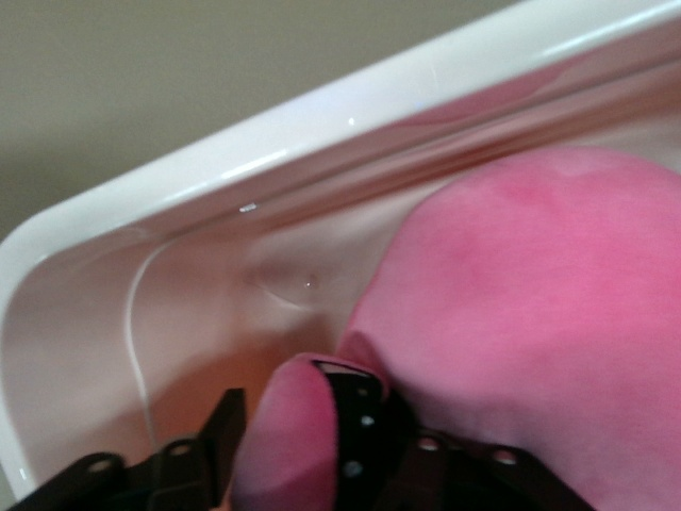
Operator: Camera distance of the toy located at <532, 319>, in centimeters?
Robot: Close to 12.0 cm.
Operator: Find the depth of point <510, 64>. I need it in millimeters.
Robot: Looks like 70 mm.
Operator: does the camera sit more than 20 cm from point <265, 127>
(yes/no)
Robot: no
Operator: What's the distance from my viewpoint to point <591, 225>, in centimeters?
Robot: 12.1 cm.
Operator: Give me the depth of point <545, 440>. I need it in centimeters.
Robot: Looks like 11.6 cm.
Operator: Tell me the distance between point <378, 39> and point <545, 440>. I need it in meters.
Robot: Around 0.190 m.
